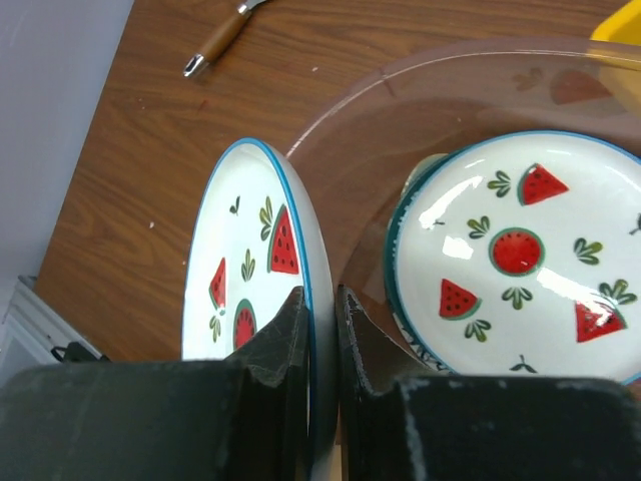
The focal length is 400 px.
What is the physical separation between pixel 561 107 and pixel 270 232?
0.222m

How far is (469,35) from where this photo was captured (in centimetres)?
40.3

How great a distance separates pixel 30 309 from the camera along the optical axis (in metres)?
0.684

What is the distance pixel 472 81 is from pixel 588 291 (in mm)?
171

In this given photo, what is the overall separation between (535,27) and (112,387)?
46.4cm

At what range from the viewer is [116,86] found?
0.641 m

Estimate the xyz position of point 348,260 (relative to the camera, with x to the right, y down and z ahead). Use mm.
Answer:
(22, 15, 438)

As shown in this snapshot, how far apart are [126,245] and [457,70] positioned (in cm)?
53.4

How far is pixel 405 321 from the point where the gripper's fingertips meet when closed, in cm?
20.8

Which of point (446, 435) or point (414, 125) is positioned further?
point (414, 125)

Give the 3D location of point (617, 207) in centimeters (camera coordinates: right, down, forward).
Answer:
(20.7, -2.8, 27.9)

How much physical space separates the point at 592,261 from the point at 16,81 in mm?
763

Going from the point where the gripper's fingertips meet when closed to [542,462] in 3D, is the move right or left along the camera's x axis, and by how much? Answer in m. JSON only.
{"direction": "right", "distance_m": 0.017}

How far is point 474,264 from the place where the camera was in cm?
32.3

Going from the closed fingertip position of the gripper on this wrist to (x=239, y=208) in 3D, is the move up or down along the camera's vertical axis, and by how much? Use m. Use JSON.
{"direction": "up", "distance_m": 0.041}

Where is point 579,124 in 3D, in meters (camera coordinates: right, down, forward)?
(0.183, -0.089, 0.284)

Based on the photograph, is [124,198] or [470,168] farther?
[124,198]

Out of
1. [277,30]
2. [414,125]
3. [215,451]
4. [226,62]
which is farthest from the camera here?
[226,62]

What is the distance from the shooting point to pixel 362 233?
434 millimetres

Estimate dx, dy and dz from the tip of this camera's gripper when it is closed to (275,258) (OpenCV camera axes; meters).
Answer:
(-0.026, -0.012, 0.054)

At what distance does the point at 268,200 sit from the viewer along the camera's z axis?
0.701 ft

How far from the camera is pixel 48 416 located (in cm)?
3.1

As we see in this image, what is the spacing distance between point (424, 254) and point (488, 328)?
7.9 cm

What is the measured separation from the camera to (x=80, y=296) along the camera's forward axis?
63.6 cm

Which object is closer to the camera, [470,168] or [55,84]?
[470,168]

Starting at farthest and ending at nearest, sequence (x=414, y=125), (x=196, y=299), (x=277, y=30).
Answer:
(x=277, y=30), (x=414, y=125), (x=196, y=299)

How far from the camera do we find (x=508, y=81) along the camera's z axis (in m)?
0.260
